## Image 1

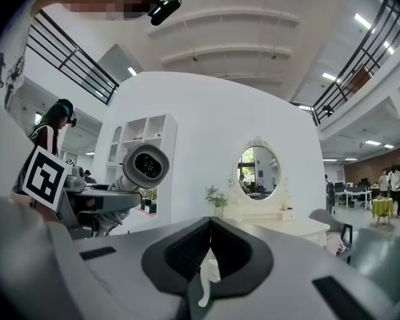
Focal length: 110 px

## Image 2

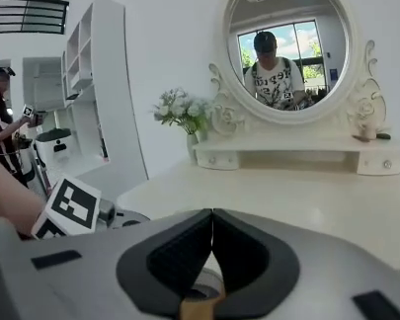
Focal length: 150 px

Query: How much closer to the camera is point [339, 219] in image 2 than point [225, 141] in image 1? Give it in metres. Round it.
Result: 0.95
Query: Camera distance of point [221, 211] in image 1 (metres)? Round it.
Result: 0.95
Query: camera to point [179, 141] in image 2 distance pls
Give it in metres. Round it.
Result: 0.80
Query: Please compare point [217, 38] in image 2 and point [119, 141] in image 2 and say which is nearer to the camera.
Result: point [217, 38] in image 2
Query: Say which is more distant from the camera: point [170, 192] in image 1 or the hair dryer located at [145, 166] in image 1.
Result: point [170, 192] in image 1
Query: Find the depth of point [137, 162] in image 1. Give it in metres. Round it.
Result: 0.15
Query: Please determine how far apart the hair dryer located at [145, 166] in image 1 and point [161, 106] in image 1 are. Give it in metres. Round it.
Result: 1.73
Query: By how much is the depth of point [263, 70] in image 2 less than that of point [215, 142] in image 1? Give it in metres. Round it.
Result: 0.74
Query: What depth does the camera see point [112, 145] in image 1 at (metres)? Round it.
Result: 1.33
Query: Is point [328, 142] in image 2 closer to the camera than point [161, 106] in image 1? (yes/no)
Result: Yes.
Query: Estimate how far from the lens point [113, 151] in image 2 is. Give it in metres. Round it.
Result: 0.90
